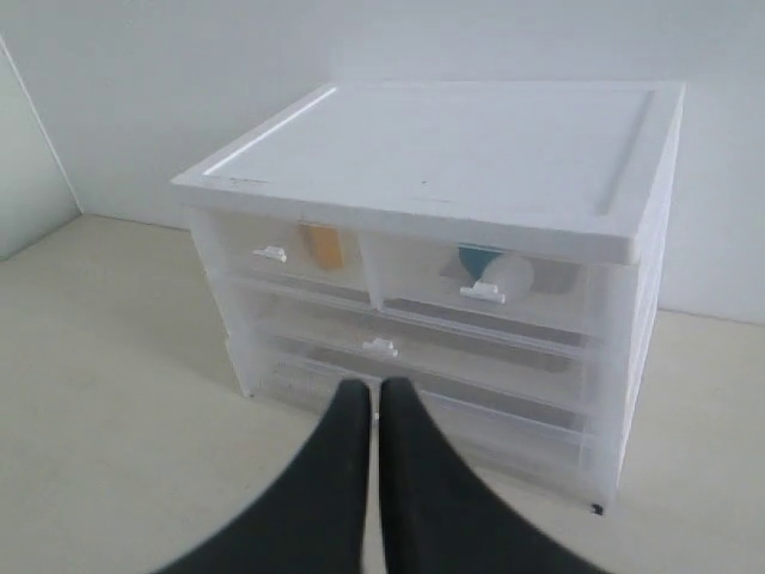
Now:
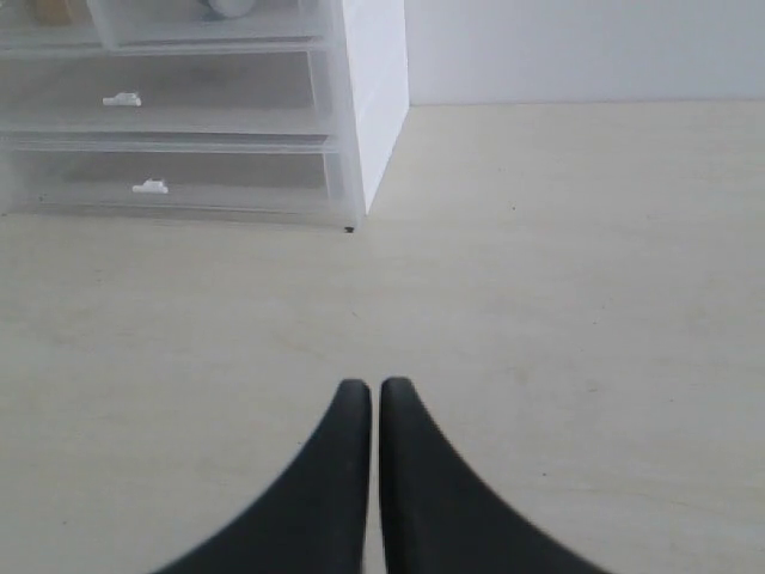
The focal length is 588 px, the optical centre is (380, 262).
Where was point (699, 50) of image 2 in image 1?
out of view
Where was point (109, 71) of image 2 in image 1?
[373, 321]
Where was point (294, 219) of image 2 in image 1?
[533, 477]
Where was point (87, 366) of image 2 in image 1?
out of view
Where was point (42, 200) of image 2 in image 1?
[288, 392]
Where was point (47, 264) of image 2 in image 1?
hidden
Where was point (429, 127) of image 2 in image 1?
[684, 349]
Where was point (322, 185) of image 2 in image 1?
[573, 454]
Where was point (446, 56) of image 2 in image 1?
[711, 269]
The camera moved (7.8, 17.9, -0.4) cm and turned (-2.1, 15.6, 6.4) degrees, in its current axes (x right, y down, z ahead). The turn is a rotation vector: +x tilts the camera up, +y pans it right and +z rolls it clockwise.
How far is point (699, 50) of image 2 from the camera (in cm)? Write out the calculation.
Match in image 1: out of view, so can't triangulate
Depth by eye ≈ 58.5 cm
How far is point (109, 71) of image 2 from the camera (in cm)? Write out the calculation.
Match in image 1: (373, 321)
Lens distortion: small
With the camera's turn undone = (373, 321) rotated by (2.1, -15.6, -6.4) degrees = (215, 311)
Parallax in y = 311 - 71 = 240 px
Pixels from centre = 311 - 262 = 49 px
Depth = (focal length × move down - pixels from centre × move ahead) / parallax = (588 × 17.9 - 49 × (-0.4)) / 240 = (10525.2 - (-19.6)) / 240 = 10544.8 / 240 = 43.9 cm
